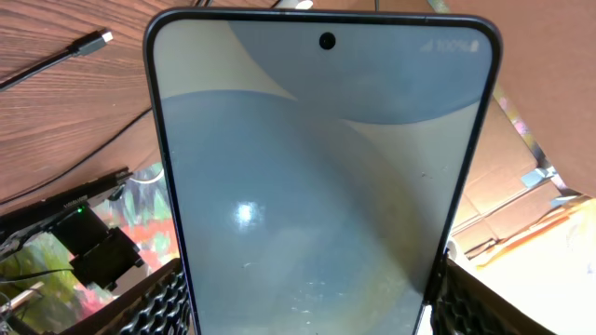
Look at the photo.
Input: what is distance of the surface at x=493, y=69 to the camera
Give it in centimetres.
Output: 6.4 cm
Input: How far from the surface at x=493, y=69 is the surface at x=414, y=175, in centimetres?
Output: 2.9 cm
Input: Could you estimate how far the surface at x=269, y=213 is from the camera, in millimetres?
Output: 81 mm
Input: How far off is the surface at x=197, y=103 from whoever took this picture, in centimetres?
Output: 6.9 cm
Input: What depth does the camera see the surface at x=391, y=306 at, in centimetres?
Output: 9.3 cm
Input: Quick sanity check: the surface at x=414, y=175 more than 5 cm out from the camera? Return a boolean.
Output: True
